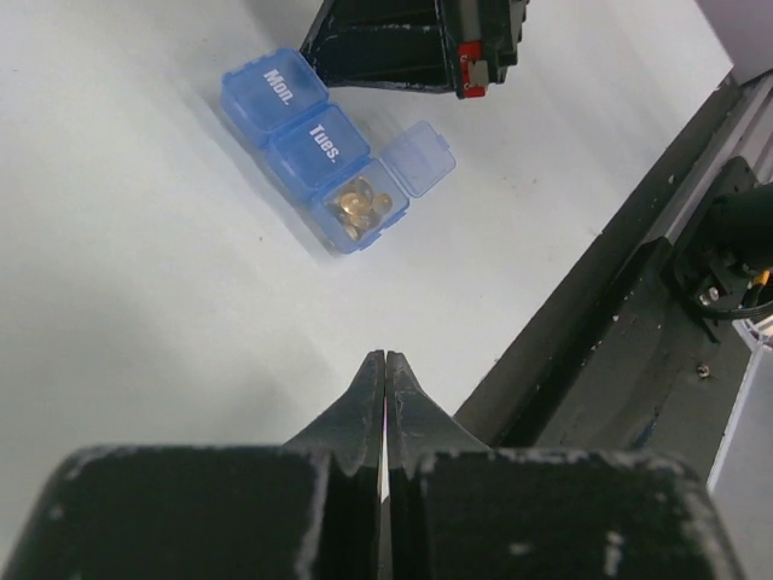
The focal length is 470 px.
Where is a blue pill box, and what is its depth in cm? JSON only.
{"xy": [274, 97], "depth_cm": 18.9}
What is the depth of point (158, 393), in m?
0.16
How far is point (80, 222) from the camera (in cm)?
16.2
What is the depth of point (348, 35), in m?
0.19
